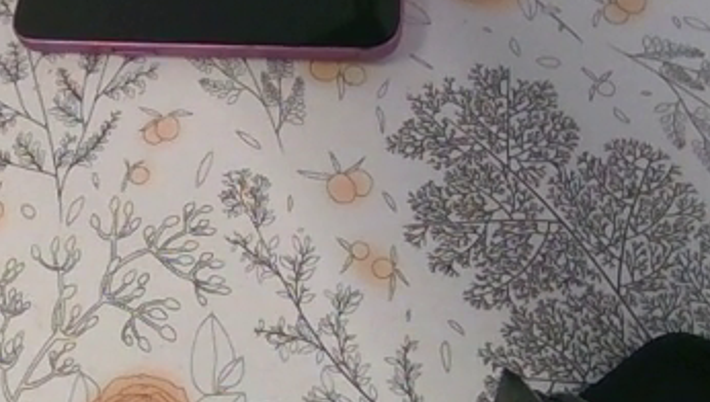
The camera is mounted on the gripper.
Input: Work out how far the spot at <450, 304> is from the camera's viewpoint.
Options: 11.4 in | 23.7 in
Output: 11.4 in
Input: Along the viewing direction, how far away is the spot at <62, 58>?
Options: 12.7 in | 19.2 in
Output: 12.7 in
Input: Depth reading at the spot at <522, 294>?
Options: 11.4 in | 7.2 in
Output: 11.4 in
Input: the depth at the spot at <477, 187>?
Options: 4.6 in | 12.0 in | 7.4 in | 2.9 in
Output: 12.0 in
